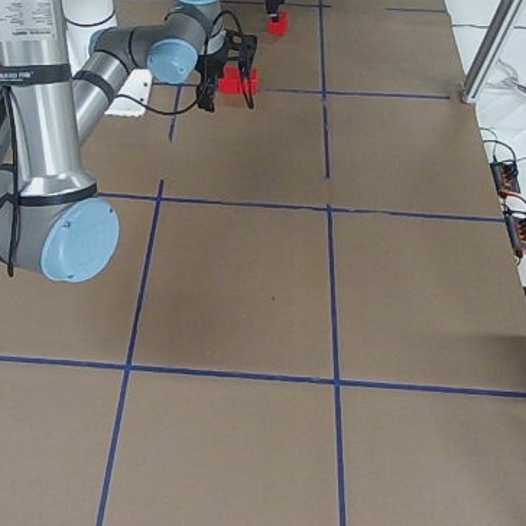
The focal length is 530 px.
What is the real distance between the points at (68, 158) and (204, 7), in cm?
39.7
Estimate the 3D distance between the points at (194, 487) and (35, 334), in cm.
42.7
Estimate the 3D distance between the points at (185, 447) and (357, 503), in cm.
30.4
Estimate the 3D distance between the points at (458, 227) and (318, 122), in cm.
43.8
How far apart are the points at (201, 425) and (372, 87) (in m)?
1.011
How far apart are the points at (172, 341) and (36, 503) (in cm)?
35.3
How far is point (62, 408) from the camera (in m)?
0.981
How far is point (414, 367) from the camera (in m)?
1.026
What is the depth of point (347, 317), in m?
1.084
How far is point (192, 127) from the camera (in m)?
1.391
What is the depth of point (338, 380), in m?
1.006
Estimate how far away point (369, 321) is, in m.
1.077
